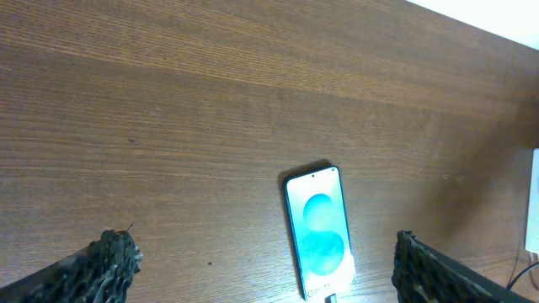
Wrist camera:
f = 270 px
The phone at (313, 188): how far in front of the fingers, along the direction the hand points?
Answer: 19.6 centimetres
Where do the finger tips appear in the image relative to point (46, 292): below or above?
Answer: above
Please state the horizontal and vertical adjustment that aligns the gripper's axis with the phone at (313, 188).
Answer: 5.1 centimetres to the right, 10.6 centimetres down
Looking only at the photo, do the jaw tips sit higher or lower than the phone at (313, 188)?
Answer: lower
